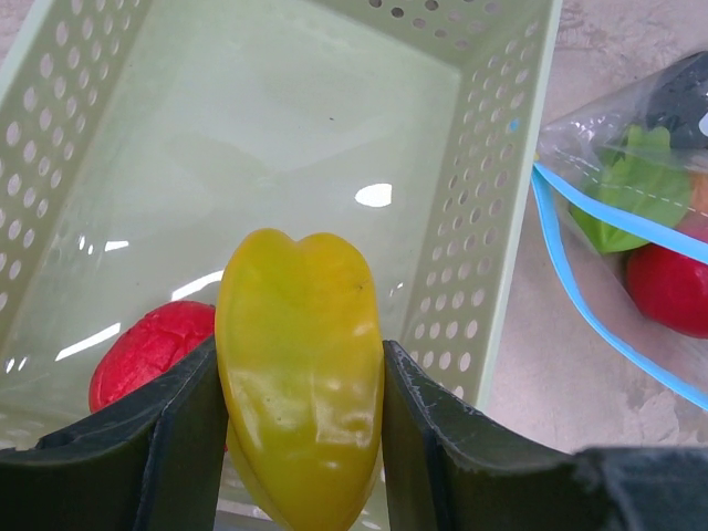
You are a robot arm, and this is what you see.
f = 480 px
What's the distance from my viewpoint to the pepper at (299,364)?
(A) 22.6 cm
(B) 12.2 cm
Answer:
B
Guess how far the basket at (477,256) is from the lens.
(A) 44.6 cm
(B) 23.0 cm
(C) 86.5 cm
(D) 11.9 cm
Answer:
B
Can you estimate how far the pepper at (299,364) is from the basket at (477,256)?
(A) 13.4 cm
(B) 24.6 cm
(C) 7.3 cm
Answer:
A
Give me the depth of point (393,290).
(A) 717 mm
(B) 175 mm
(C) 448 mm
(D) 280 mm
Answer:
D
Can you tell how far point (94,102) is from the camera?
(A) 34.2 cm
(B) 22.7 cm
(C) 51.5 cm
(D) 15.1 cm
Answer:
B
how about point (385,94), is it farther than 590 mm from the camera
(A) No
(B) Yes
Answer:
A
